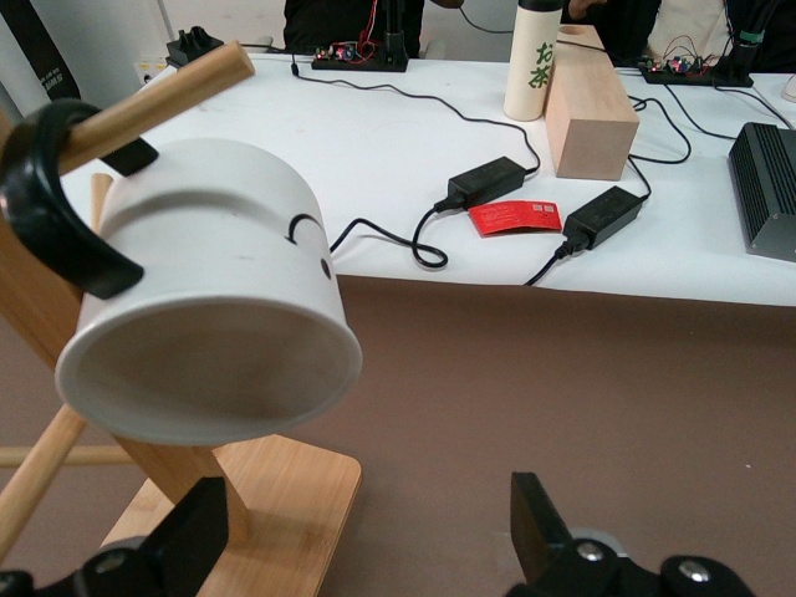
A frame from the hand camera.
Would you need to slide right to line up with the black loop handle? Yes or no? no
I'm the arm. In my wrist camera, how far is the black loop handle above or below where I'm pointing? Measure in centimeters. up by 8.9
